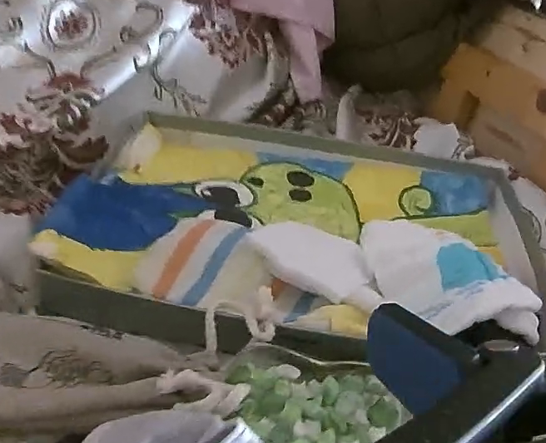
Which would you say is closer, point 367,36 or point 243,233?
point 243,233

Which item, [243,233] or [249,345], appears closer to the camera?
[249,345]

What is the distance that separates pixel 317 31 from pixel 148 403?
593 millimetres

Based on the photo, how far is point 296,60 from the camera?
748mm

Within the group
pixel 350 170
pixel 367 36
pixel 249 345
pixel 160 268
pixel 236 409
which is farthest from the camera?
pixel 367 36

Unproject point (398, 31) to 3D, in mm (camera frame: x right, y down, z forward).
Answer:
(166, -238, 762)

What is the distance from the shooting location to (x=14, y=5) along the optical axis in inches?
22.02

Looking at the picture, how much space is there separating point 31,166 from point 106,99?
101mm

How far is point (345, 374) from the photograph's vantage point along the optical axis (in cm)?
34.0

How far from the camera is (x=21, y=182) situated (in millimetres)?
496

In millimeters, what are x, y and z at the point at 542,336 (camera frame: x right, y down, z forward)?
(189, 82, 401)

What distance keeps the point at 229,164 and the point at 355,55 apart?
0.314 meters

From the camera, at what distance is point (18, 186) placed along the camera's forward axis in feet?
1.612

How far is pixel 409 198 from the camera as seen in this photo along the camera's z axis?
0.561 meters

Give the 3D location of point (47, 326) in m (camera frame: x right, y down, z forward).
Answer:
(-0.115, 0.056, 0.306)

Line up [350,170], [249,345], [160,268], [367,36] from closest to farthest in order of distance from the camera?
[249,345] < [160,268] < [350,170] < [367,36]

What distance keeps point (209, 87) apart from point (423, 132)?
0.774 feet

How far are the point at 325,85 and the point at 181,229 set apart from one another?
15.88 inches

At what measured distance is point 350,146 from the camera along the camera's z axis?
58.3cm

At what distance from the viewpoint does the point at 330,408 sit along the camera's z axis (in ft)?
1.029

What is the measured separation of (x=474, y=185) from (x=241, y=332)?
31.6cm

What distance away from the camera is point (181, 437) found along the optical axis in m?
0.229

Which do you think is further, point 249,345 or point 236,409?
point 249,345
